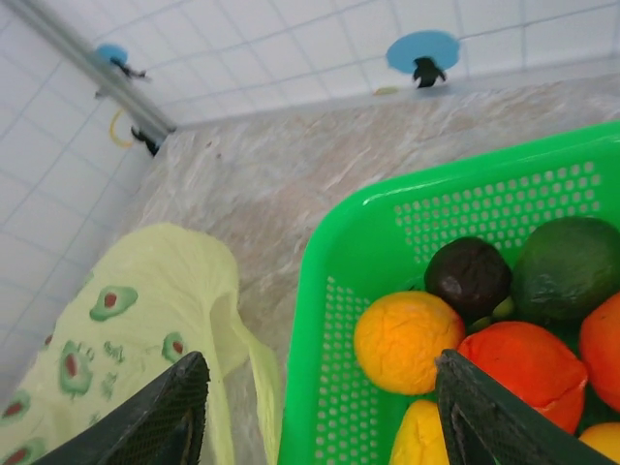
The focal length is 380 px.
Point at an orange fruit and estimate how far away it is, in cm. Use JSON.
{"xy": [403, 331], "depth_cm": 24.6}
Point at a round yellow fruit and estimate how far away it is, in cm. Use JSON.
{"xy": [418, 445], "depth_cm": 22.7}
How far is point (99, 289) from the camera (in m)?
0.47
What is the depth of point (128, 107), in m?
0.75
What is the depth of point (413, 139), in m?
0.43
